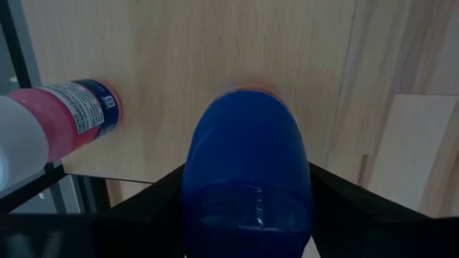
To shift the view from the blue-lidded bottle at (x=247, y=198) toward the white cap at (x=23, y=136), should the camera pan left or right?
Answer:
Left.
Scanning the photo from top to bottom, do you reach the blue-lidded bottle at (x=247, y=198) after the white cap at (x=23, y=136)?
Answer:
Yes.
Sweeping your eyes across this photo in one direction, from which side, left or right, should you start so that the blue-lidded bottle at (x=247, y=198) is seen before the white cap at (x=23, y=136)?
Answer:
Right.
